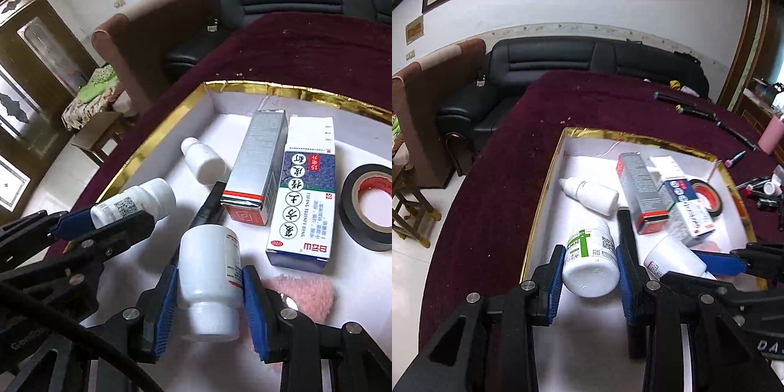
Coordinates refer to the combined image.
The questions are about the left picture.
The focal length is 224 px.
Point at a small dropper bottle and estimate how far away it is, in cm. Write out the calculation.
Location: (202, 159)
Endpoints: (190, 170), (215, 151)
Apparent size = √((215 - 190)² + (170 - 151)²) = 31 px
True size ≈ 2.4 cm
Depth = focal length × true size / apparent size = 224 × 2.4 / 31 = 17.3 cm
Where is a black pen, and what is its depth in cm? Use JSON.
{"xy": [209, 206], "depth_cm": 15.9}
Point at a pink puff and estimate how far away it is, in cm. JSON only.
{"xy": [305, 292], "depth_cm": 10.5}
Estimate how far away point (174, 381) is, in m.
0.119
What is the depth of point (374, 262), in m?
0.108
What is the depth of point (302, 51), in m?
0.238
